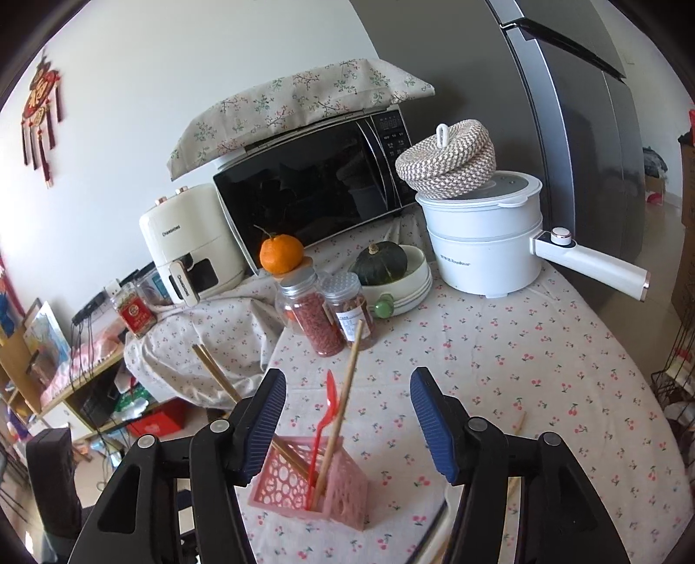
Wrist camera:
Find the distance between point (296, 488) and the camera. Use millimetres. Reply in plain English.
=> I'd estimate 226 mm.
Find the distance between point (439, 502) and the camera. Use millimetres. Reply in plain English.
=> I'd estimate 202 mm.
Find the distance between point (257, 208) and the camera. Use millimetres. Reply in plain English.
=> I'd estimate 512 mm.
Find the distance between point (571, 364) and the camera. Use millimetres. Reply in plain English.
=> I'd estimate 255 mm.
Find the distance between point (556, 250) and the camera. Use millimetres. Reply in plain English.
=> I'd estimate 300 mm.
Find the distance between point (409, 213) and the camera. Use millimetres. Reply in plain English.
=> I'd estimate 661 mm.
Depth reading at point (376, 514), in millimetres? Reply in plain English.
=> That's 212 mm.
